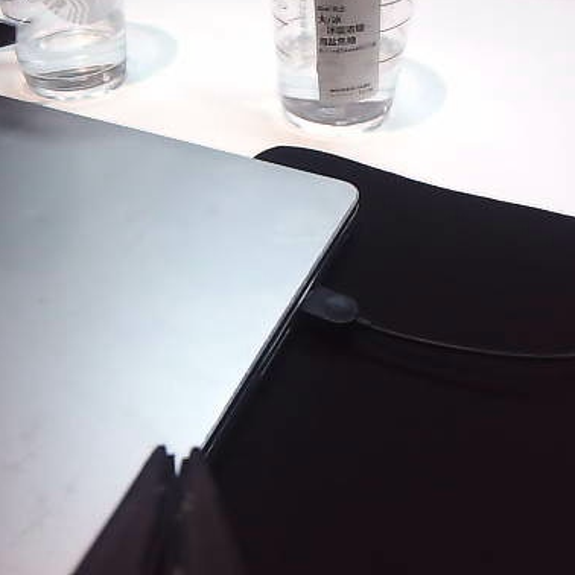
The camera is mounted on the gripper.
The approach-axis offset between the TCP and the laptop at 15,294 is 13.8 cm.
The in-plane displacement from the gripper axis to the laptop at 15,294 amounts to 7.9 cm left and 7.9 cm down.
